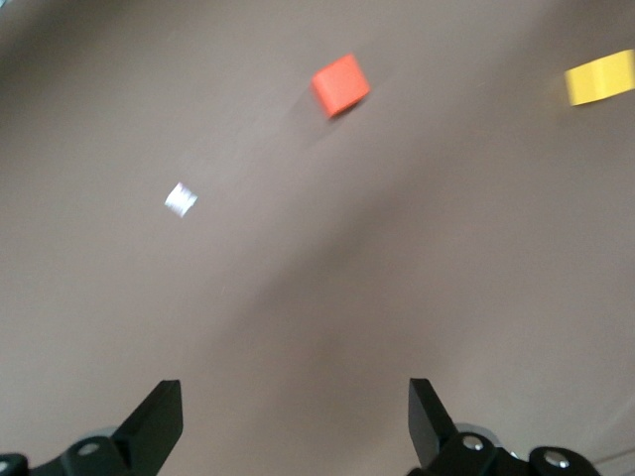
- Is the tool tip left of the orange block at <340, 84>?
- Yes
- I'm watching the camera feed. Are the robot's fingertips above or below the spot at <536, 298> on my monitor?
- Below
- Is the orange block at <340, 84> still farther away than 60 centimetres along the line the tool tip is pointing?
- No
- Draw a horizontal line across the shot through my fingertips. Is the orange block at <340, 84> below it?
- No
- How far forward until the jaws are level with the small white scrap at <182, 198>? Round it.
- 34 centimetres
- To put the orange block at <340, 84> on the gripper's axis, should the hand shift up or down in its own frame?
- Up
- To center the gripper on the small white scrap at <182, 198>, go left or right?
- Left
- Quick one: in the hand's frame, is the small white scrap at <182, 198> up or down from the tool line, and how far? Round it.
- 9 centimetres up
